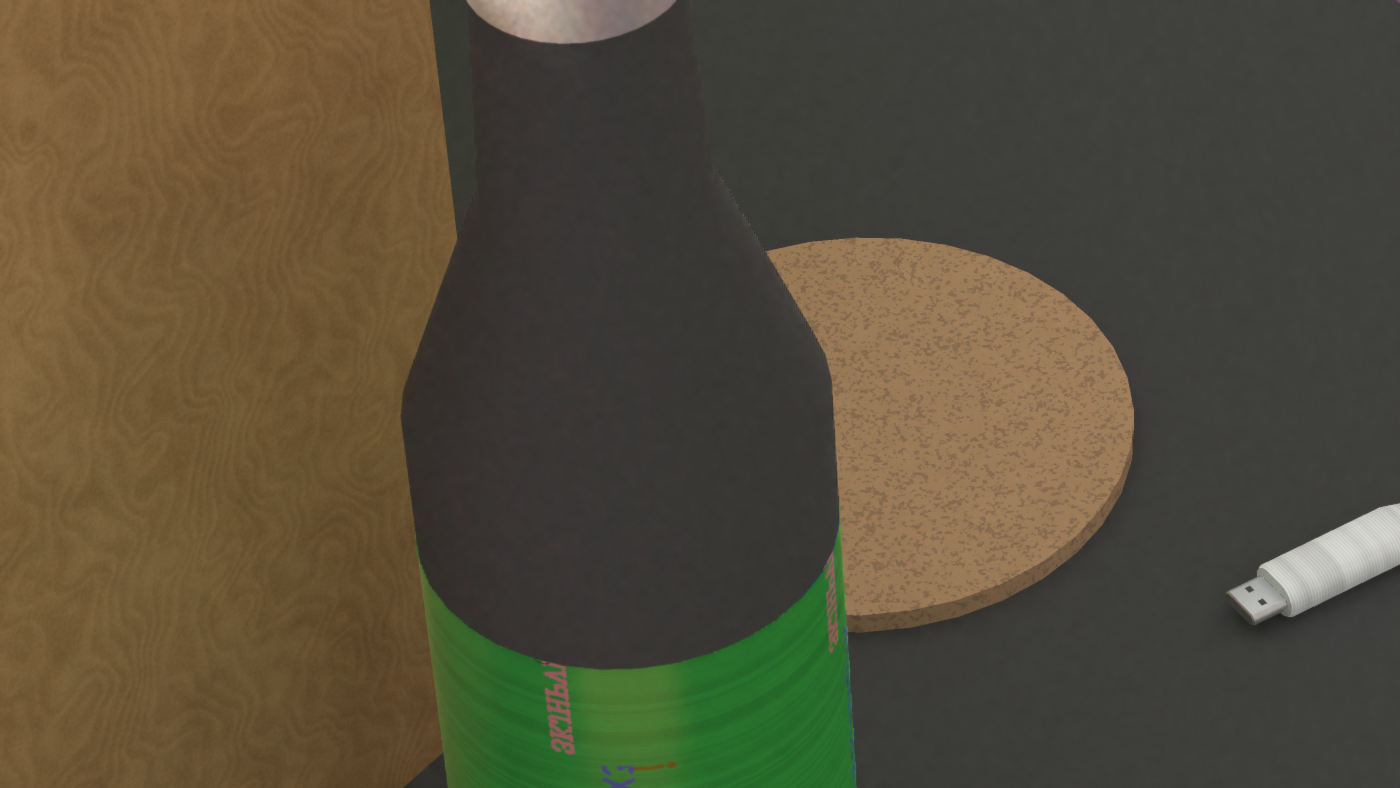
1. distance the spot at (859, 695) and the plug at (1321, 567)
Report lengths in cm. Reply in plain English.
7.9 centimetres
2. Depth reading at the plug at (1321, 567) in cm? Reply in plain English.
Close to 94.7 centimetres.
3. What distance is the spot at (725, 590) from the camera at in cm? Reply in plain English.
Estimated at 78.3 centimetres.
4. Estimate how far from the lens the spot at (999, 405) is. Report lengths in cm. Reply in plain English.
Looks like 98.4 centimetres.
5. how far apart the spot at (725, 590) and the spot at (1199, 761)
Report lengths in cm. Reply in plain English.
I'd say 16.6 centimetres.
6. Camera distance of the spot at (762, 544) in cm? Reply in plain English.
Roughly 78.2 centimetres.
